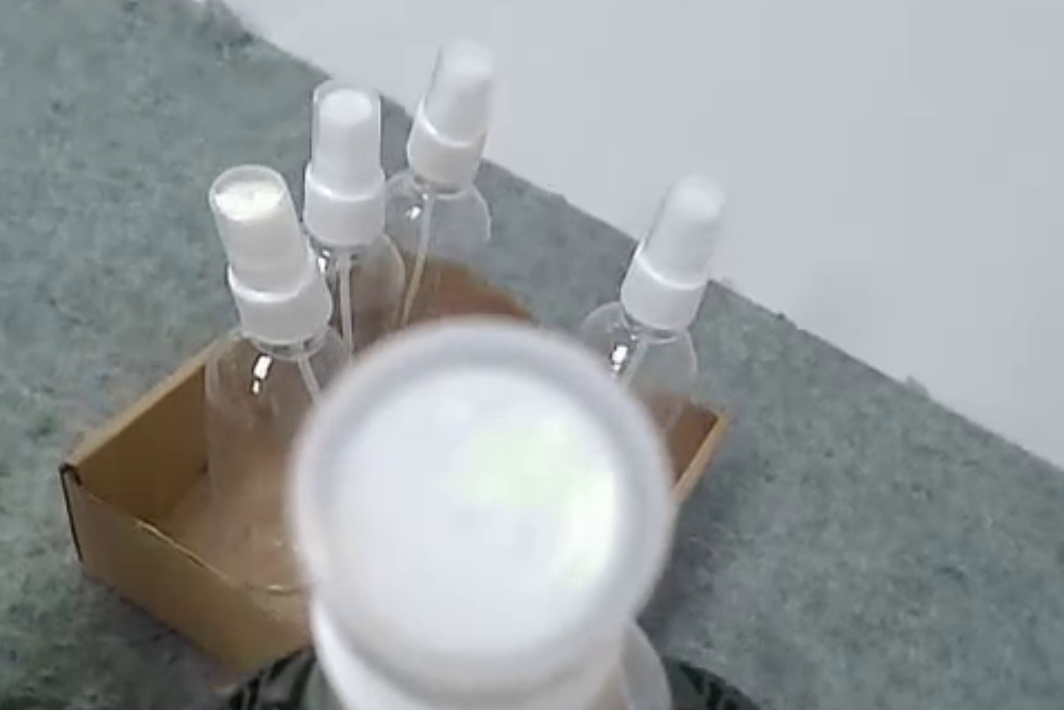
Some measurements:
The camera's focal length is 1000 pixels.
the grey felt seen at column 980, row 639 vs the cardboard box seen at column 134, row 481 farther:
the grey felt
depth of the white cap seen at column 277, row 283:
24 cm
